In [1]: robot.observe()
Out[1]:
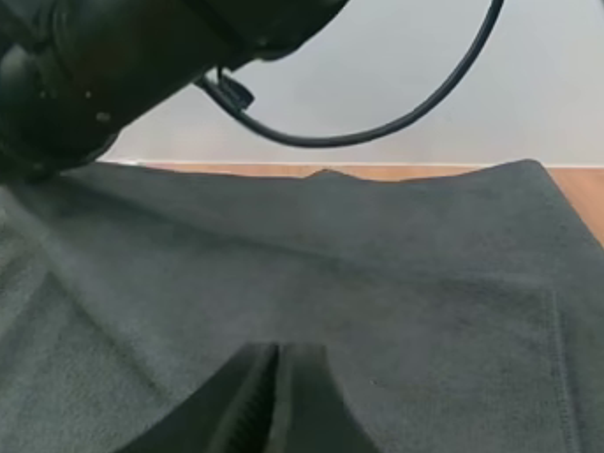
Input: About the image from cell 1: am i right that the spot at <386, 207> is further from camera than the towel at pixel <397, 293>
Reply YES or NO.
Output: YES.
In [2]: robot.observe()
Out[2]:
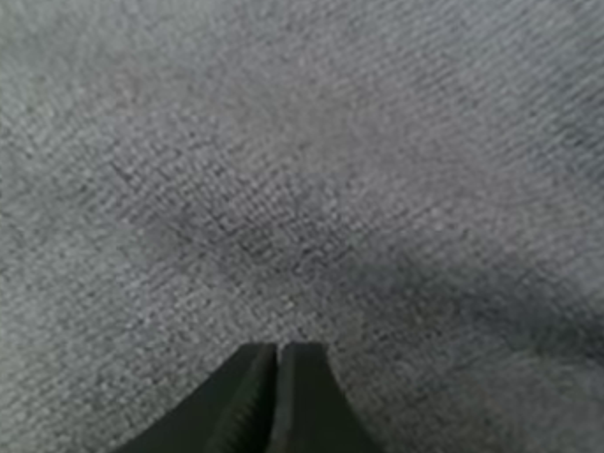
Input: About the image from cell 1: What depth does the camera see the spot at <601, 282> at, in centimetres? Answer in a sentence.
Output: The estimated depth of the spot at <601, 282> from the camera is 36.2 cm.
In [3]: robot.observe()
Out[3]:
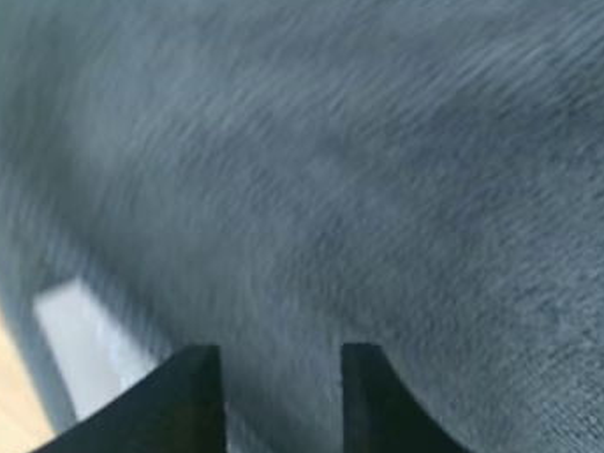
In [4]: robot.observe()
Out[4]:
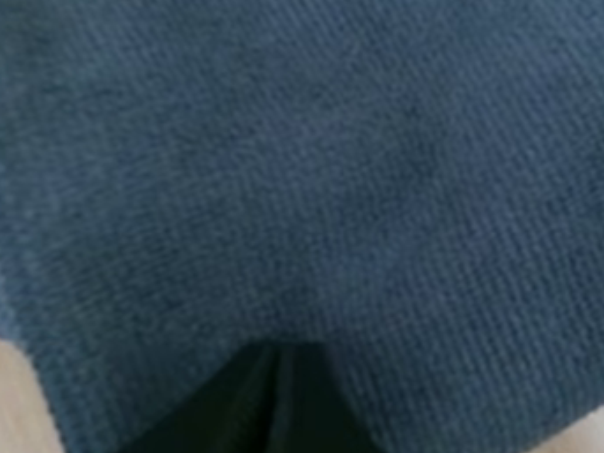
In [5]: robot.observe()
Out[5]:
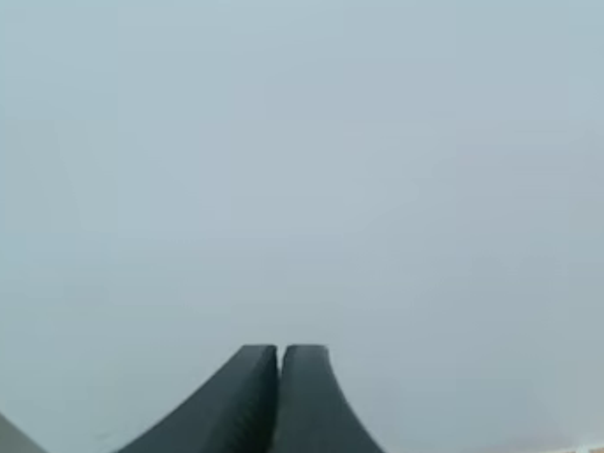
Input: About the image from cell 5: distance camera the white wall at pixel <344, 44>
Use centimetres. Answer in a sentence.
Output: Measured from the camera, the white wall at pixel <344, 44> is 24.3 cm away.
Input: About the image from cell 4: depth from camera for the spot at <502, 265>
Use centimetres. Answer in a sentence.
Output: The distance between the lens and the spot at <502, 265> is 12.7 cm.
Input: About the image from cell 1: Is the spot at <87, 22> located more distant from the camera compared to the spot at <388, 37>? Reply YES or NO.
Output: NO.
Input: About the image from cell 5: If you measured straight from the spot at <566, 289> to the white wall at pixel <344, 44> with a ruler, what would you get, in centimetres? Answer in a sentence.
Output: The Euclidean distance from the spot at <566, 289> to the white wall at pixel <344, 44> measures 18.2 cm.
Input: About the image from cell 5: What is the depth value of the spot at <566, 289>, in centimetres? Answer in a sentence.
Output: Looking through the camera, the spot at <566, 289> is about 33.9 cm away.
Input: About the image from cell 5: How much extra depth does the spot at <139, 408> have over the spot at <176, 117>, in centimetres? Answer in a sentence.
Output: The additional distance from the camera to the spot at <139, 408>, beyond the spot at <176, 117>, is 13.4 cm.
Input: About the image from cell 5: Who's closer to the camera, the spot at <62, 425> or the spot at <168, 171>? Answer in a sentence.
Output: Comparing the spot at <62, 425> with the spot at <168, 171>, the nearer to the camera is the spot at <168, 171>.
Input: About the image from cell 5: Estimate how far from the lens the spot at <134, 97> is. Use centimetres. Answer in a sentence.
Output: From where the picture was taken, the spot at <134, 97> is about 25.7 cm away.
